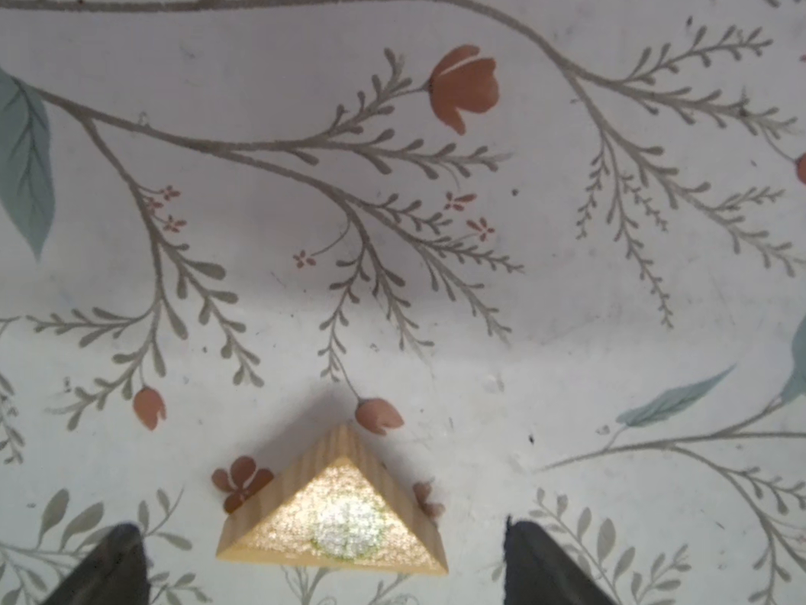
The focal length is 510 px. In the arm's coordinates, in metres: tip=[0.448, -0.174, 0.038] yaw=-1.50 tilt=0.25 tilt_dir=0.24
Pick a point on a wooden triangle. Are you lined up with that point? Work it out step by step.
Wooden triangle: at (333, 516)
Spot straight below the gripper: (332, 476)
Error right in the image ≈ 0.000 m
Error up in the image ≈ -0.009 m
Image right, in the arm's axes = (cos(yaw), sin(yaw)) = (cos(-1.50), sin(-1.50)) = (0.071, -0.997)
Image up, in the arm's axes = (-sin(yaw), cos(yaw)) = (0.997, 0.071)
Move = error right × image right + error up × image up = 0.000 × (0.071, -0.997) + (-0.009) × (0.997, 0.071) = (-0.009, -0.001) m
Target = tip + move = (0.448, -0.174) + (-0.009, -0.001) = (0.439, -0.175) m
Distance to move = √((-0.009)² + (-0.001)²) = 0.009 m
Lined up (within 0.02 m)? 0.009 < 0.02, so yes
